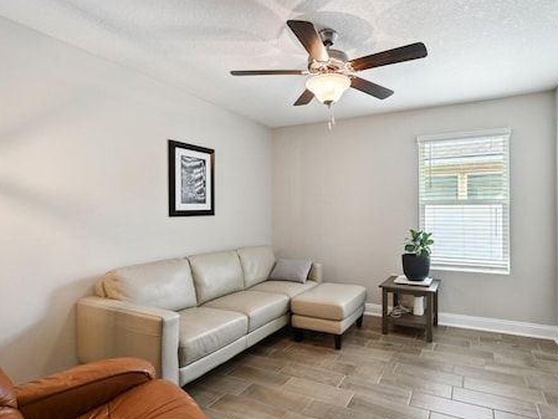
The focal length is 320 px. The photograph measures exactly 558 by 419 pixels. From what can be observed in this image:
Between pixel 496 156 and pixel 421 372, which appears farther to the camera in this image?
pixel 496 156

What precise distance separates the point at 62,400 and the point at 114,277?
1202 millimetres

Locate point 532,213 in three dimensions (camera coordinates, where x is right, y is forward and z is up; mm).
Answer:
(2754, 3116, -42)

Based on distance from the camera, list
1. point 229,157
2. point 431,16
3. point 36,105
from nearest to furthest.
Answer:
point 431,16
point 36,105
point 229,157

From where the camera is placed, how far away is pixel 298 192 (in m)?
4.69

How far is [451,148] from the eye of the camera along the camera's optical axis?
3558 millimetres

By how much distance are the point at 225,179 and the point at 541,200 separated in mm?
3617

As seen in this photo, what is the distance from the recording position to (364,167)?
4149 millimetres

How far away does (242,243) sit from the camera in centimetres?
440

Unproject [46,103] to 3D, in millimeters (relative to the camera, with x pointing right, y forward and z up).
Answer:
(-1635, 2594, 757)

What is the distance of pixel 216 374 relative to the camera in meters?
2.85

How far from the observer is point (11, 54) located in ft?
7.99

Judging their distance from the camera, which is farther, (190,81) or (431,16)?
(190,81)

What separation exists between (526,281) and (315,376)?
98.7 inches

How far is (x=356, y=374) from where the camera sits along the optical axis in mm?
2640

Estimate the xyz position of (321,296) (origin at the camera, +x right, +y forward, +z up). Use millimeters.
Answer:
(470, 3352, -922)

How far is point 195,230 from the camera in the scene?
3741mm

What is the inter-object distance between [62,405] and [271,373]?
5.13 ft

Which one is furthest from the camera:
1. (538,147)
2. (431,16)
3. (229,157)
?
(229,157)

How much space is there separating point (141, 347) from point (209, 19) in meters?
2.22

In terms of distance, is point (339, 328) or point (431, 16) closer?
point (431, 16)

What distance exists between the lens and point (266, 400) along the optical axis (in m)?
2.38

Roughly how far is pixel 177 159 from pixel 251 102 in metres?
1.07
